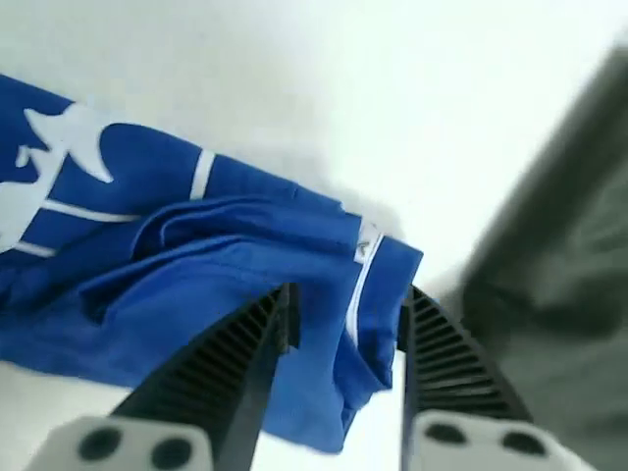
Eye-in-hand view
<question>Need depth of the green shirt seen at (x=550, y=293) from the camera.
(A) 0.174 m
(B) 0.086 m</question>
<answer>A</answer>
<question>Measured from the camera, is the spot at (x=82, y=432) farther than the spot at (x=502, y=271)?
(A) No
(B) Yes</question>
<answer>A</answer>
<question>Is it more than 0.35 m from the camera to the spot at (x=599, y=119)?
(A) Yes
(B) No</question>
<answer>B</answer>
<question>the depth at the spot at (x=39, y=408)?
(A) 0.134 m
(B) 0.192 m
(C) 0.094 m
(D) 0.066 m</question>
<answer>B</answer>
